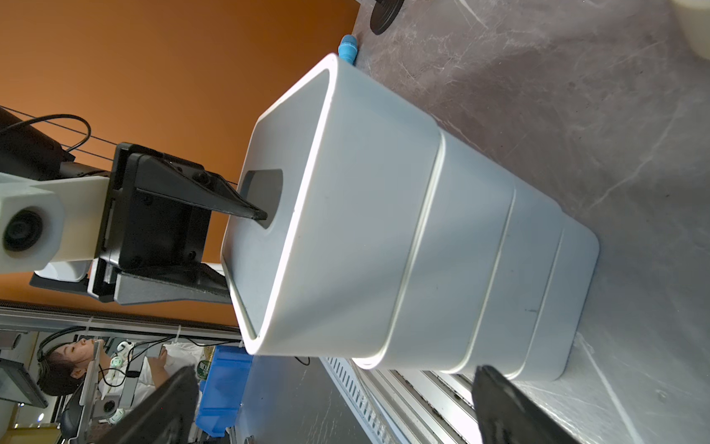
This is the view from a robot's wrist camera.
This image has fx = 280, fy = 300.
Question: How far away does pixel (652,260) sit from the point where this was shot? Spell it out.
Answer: twenty-one centimetres

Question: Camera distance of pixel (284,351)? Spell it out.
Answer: twelve centimetres

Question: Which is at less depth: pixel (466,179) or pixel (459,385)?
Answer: pixel (466,179)

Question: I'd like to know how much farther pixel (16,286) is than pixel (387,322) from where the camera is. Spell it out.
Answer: forty-three centimetres

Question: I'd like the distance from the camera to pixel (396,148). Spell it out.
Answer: twelve centimetres

